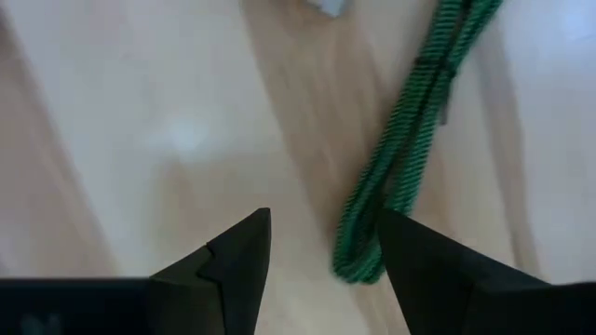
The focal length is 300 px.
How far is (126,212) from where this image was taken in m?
0.131

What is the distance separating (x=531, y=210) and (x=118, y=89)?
197 millimetres

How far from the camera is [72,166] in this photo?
0.127 meters

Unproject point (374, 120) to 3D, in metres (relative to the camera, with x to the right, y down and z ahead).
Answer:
(0.033, -0.022, 0.134)

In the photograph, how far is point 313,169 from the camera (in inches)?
5.32

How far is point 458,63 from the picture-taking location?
12.3 cm

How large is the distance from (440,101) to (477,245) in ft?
0.246

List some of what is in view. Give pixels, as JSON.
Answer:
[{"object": "green cord", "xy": [409, 140]}]

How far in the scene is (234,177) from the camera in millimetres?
133

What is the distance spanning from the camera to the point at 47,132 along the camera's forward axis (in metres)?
0.124

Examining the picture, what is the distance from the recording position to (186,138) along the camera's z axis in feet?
0.423

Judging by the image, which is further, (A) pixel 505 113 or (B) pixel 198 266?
(A) pixel 505 113

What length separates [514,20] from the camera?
133 mm

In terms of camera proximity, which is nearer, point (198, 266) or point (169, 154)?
point (198, 266)

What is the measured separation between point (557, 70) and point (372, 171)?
0.100 m

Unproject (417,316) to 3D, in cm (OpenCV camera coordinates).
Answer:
(3.1, 3.9, 7.9)

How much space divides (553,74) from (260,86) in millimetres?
135

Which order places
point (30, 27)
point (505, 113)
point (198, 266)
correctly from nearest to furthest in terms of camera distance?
point (198, 266), point (30, 27), point (505, 113)
